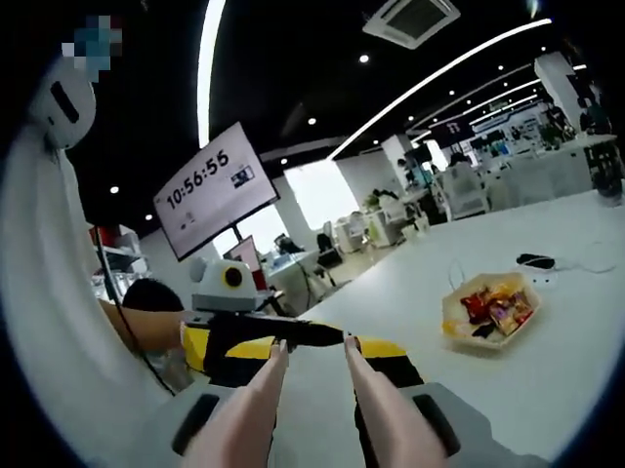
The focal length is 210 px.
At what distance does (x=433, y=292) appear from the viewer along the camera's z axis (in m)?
0.466

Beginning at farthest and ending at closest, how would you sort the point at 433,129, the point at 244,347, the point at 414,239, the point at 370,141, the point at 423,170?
the point at 370,141
the point at 423,170
the point at 433,129
the point at 414,239
the point at 244,347

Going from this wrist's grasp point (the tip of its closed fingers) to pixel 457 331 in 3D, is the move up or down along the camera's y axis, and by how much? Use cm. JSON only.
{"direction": "down", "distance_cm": 9.6}

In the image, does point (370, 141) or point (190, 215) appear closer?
point (190, 215)

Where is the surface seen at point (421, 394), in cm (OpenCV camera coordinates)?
(3.6, 5.2, 5.0)

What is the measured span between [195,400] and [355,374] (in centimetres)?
6.9

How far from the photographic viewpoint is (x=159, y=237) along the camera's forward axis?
366.3 centimetres

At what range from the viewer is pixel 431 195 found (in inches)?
142.31

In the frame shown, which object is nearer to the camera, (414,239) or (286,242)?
(414,239)

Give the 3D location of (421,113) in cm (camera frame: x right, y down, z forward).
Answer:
(290.9, -357.4, 438.6)

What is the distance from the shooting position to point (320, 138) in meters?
4.326

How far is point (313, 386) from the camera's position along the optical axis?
336mm

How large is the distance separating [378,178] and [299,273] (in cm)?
422.2

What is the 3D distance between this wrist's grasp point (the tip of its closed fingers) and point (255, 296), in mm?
145

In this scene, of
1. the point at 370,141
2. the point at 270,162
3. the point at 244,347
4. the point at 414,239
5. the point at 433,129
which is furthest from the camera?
the point at 370,141

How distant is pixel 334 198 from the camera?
18.473ft

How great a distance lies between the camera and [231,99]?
85.86 inches

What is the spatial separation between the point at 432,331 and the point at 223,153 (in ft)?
2.805

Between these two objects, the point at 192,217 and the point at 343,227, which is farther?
the point at 343,227

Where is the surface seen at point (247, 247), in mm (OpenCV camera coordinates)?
(-285, 21, 826)

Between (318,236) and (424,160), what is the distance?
98.55 inches

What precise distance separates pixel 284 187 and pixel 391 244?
3057mm

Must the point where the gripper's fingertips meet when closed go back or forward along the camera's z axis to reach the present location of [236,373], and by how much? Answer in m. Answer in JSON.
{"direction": "back", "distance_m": 0.064}

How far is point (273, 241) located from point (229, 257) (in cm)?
405.5

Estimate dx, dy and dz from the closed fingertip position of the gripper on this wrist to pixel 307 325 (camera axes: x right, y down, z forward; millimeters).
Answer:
(-21, 35, 85)

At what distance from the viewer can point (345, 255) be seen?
5061 millimetres

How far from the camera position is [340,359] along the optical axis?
39.6 centimetres
